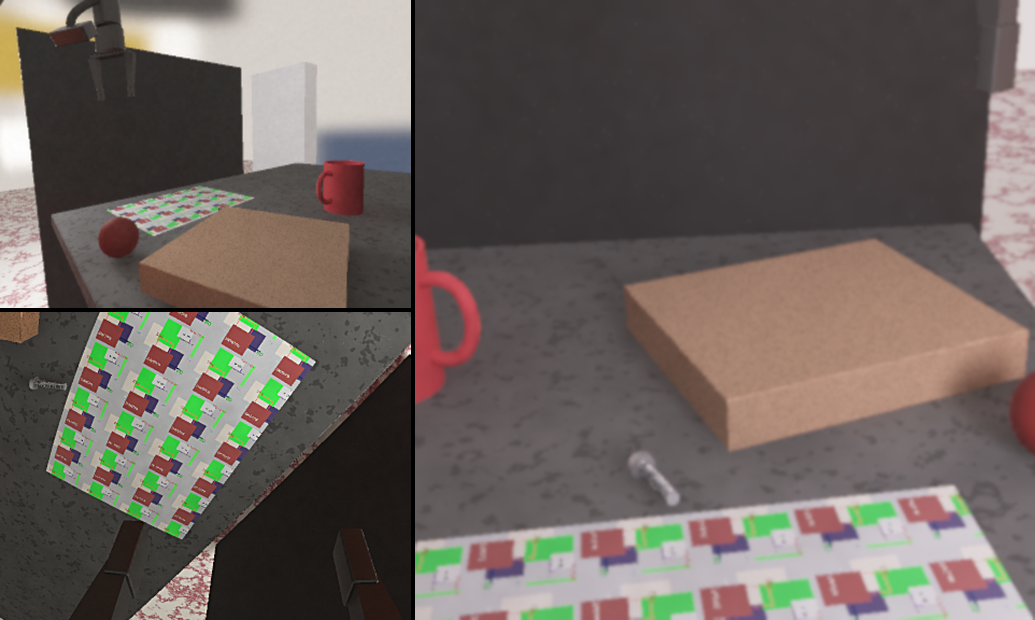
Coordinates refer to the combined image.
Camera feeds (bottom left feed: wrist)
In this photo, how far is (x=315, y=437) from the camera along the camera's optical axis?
1.221 feet

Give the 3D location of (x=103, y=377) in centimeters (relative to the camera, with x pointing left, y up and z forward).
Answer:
(11.2, 9.5, 36.5)

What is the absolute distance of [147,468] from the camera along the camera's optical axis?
1.399ft

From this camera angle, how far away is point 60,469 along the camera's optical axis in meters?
0.45

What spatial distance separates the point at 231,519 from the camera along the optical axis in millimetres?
455

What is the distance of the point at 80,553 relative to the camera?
1.784ft

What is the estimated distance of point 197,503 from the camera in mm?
447

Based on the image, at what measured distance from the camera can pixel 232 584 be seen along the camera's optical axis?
1.14m

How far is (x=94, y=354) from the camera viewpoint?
35.2 cm
